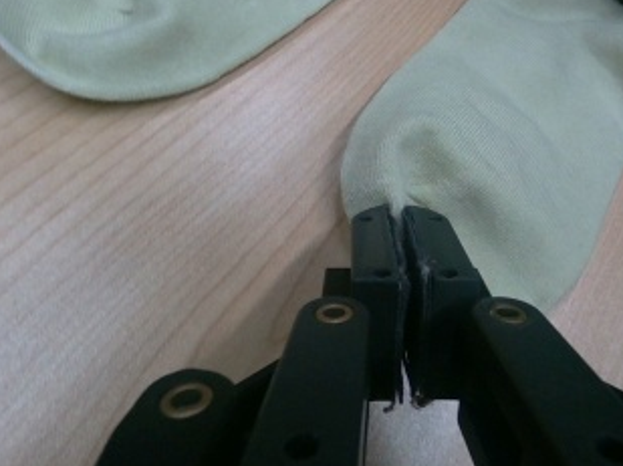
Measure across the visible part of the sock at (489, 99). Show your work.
True span ≈ 7.6 cm
Opposite edges: (419, 53), (613, 183)
Apparent span = √((613 − 419)² + (183 − 53)²) = 234 px
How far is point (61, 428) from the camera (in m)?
0.085
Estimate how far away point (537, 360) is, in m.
0.060
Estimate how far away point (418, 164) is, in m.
0.108
